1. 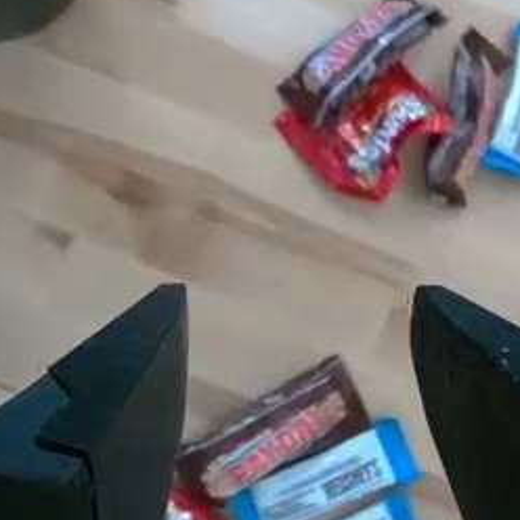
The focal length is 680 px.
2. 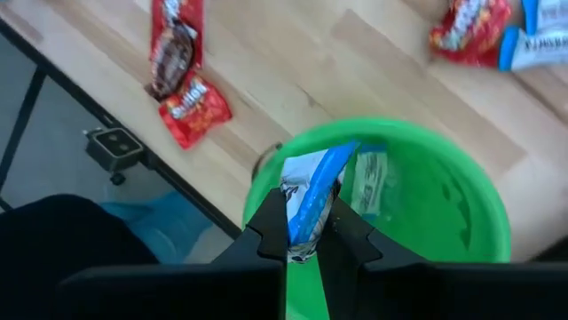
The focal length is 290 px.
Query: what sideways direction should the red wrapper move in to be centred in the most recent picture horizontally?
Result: right
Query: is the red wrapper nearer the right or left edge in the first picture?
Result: right
